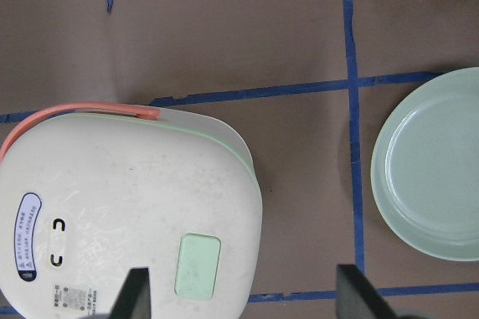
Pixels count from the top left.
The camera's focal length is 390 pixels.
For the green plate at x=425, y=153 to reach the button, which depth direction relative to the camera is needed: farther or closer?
closer

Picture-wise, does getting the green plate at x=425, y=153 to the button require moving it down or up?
down

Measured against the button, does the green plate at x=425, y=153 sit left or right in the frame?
right

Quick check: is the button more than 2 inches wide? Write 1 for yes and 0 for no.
0

